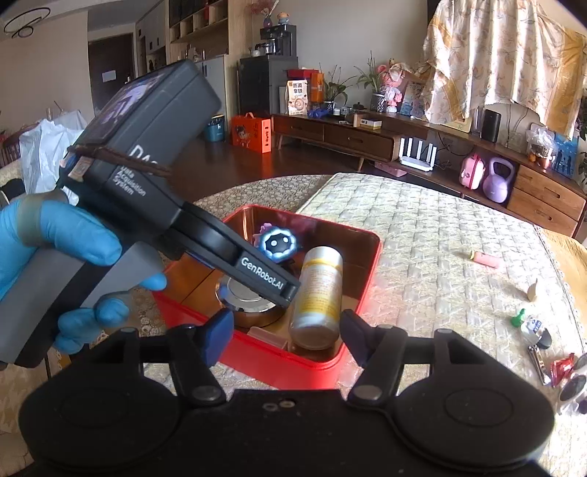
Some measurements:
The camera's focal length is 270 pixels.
How far from the camera would you say the spot at pixel (x=510, y=170) is, in m? Leave out the unit.
1.14
Tell me the distance from the viewpoint to the spot at pixel (x=209, y=148). Use m. Leave out the unit.
2.54
I'd like to know the distance between the spot at pixel (x=510, y=170) and the spot at pixel (x=209, y=148). Use m. Leave out the unit.
2.57
Guess how far the spot at pixel (x=253, y=125) is from the lens. Use m. Leave out the unit.
2.23
Looking at this photo, what's the depth of the spot at pixel (x=375, y=123), in m? Leave out the unit.
1.69
What's the range from the camera to the spot at pixel (x=414, y=242), in m? Leave out the unit.
0.39
